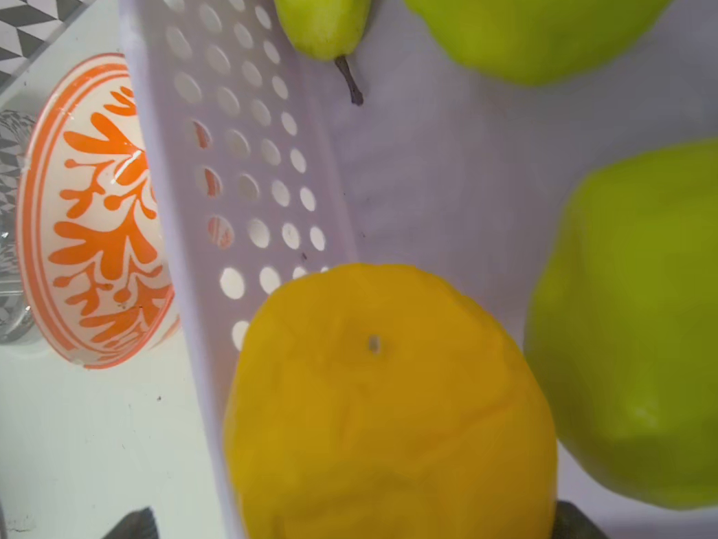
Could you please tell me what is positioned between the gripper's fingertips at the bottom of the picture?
A round yellow-orange fruit
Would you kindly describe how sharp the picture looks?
Somewhat soft and blurry
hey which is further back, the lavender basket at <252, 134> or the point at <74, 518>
the point at <74, 518>
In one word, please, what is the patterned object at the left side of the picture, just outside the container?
Bowl
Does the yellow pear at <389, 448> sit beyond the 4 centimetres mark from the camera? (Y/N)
Y
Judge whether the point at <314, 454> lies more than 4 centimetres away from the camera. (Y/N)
Y
